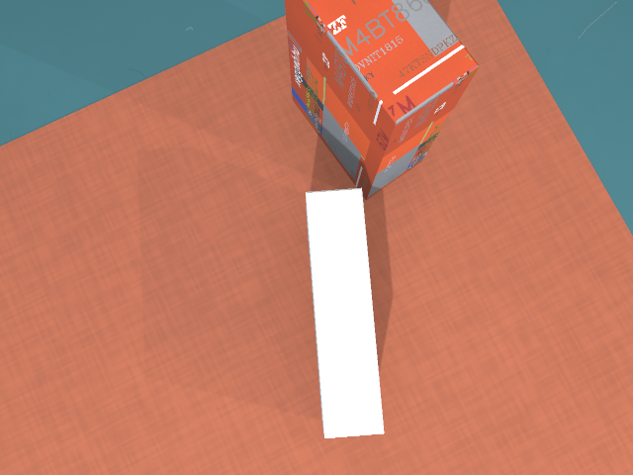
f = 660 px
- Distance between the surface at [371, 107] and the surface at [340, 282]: 8 centimetres
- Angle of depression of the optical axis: 81°
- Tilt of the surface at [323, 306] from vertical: 90°
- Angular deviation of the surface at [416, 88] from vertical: 90°
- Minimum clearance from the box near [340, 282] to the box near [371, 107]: 1 centimetre
